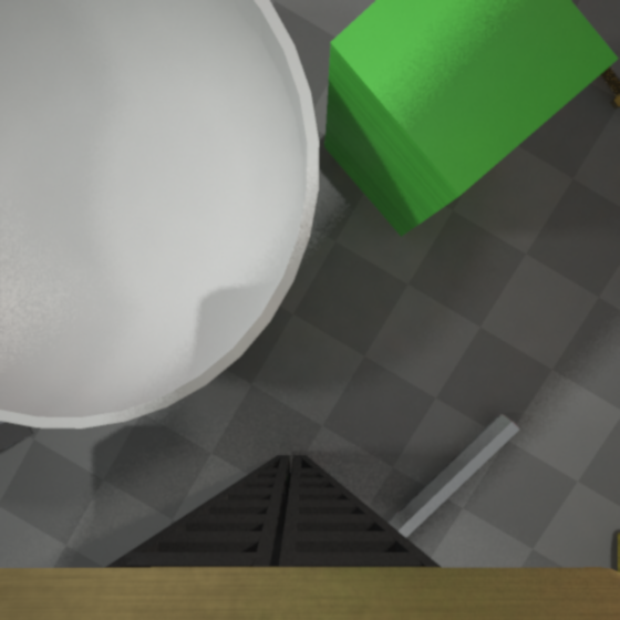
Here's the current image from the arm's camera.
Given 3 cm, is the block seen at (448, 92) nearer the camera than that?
No
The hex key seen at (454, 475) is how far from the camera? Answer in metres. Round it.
0.11 m
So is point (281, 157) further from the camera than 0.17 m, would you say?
No
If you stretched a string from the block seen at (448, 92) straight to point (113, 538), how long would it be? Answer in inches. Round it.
8 in
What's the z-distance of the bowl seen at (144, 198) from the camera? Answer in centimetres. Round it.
11 cm
